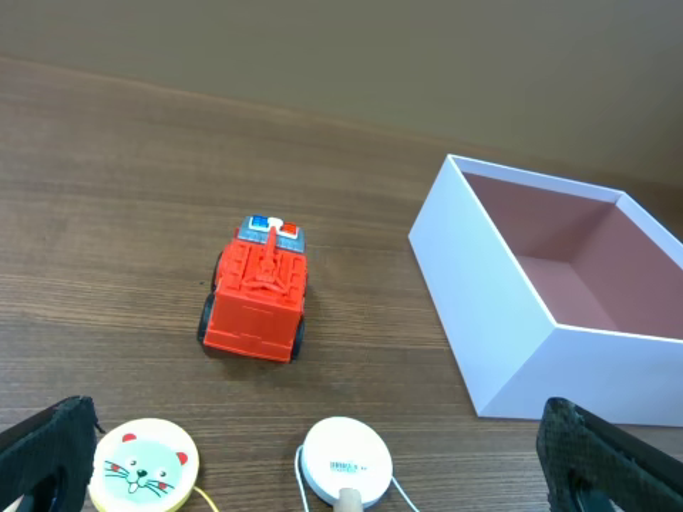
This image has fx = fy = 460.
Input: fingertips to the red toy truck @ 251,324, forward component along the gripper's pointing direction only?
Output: 0.14 m
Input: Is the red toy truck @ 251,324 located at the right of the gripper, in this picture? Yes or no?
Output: No
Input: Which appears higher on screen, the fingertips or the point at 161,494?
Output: The fingertips
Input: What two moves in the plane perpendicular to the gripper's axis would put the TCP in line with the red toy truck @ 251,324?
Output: 0.04 m to the left and 0.07 m down
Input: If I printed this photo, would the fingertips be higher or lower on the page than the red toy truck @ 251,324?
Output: Lower
